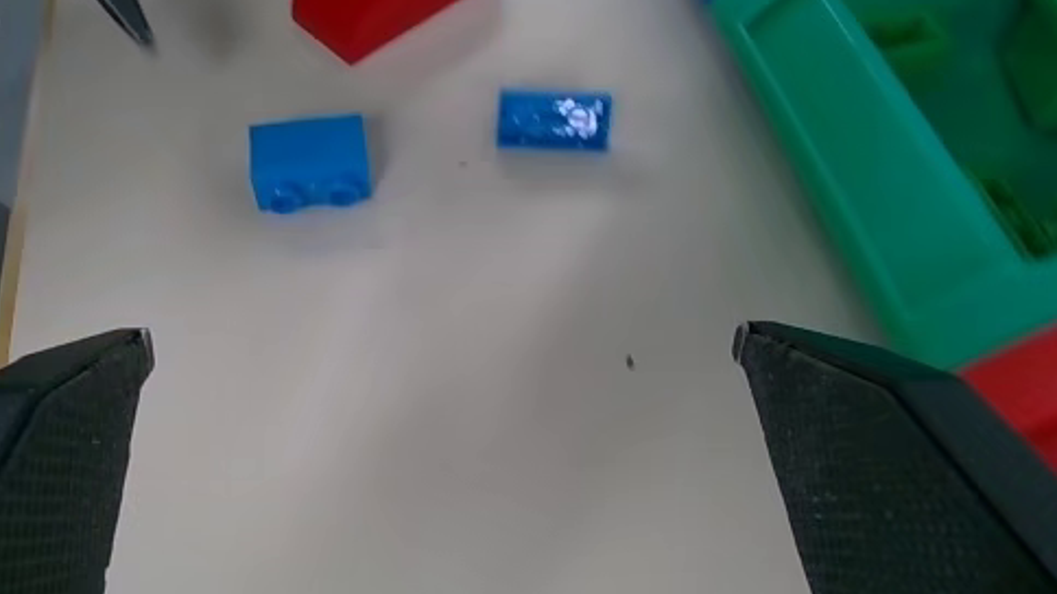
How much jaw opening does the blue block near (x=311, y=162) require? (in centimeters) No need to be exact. 3cm.
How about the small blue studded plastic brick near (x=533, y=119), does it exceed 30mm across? No.
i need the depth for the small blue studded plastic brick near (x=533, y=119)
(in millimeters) 239mm.
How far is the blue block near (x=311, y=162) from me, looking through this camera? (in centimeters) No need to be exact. 23cm.
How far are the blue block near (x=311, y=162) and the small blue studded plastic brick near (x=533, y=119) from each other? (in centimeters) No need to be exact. 6cm.
